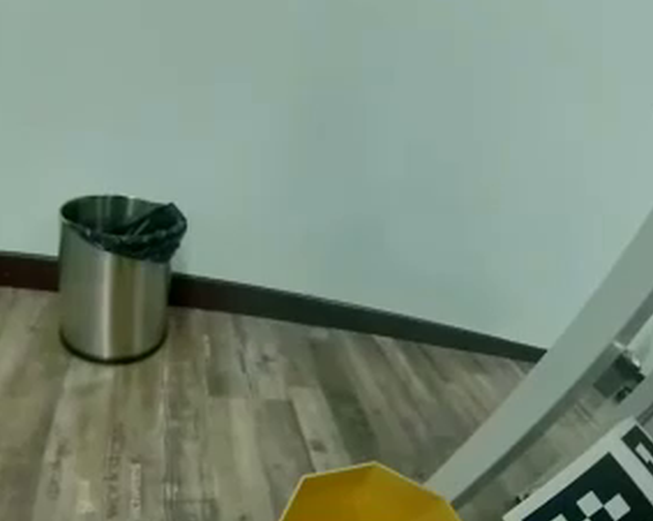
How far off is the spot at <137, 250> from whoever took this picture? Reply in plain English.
It's roughly 57.7 cm from the lens.
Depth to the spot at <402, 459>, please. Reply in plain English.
69.5 cm, roughly.
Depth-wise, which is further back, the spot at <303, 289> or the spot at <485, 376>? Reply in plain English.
Looks like the spot at <485, 376>.
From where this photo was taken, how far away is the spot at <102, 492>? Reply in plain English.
That's 39.2 cm.
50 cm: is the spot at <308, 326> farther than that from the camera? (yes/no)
yes
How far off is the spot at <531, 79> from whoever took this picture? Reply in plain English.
The depth is 94.0 cm.
